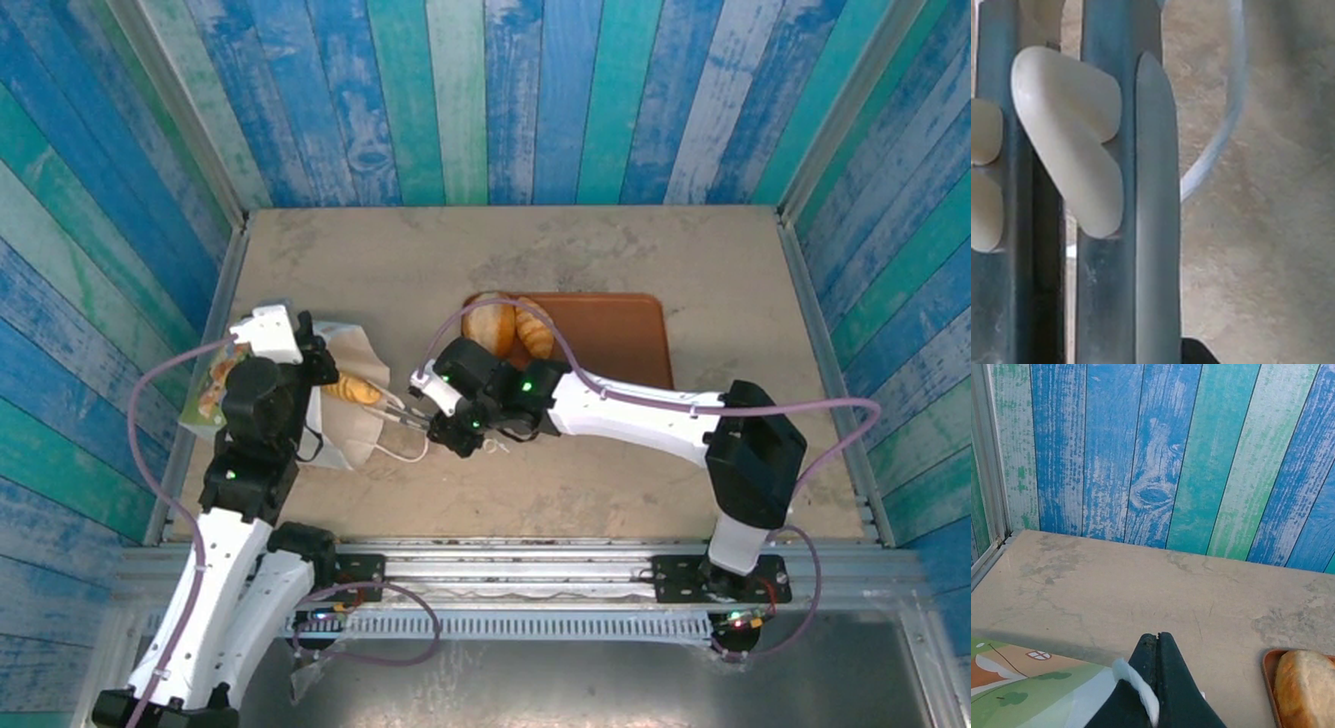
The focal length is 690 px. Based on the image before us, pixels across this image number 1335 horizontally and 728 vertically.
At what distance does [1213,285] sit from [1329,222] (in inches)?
1.50

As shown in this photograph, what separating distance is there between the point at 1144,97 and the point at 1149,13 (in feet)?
0.045

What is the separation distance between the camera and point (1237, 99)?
0.213 metres

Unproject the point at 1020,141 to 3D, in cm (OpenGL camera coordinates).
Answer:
(-1.7, 0.5, -9.0)

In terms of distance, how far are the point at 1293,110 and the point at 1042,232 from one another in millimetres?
138

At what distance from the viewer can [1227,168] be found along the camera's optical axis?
21.3 cm

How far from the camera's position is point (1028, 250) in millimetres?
88

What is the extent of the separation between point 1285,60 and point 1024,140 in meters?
0.140

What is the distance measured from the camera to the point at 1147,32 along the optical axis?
0.095 m

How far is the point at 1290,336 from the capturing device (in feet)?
0.676

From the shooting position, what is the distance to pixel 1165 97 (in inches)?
3.67

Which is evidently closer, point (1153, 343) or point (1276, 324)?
point (1153, 343)

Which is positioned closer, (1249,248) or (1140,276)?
(1140,276)

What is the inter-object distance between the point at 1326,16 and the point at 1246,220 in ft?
0.219

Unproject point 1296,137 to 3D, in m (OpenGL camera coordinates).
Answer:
(0.042, 0.013, -0.212)

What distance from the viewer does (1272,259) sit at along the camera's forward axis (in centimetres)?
20.9

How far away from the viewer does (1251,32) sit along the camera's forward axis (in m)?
0.216

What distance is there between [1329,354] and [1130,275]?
0.449ft

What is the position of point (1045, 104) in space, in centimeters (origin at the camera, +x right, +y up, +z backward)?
(-1.2, 0.9, -7.8)

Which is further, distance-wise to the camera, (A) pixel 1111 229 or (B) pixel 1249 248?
(B) pixel 1249 248

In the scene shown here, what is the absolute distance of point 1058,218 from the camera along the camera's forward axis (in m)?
0.093
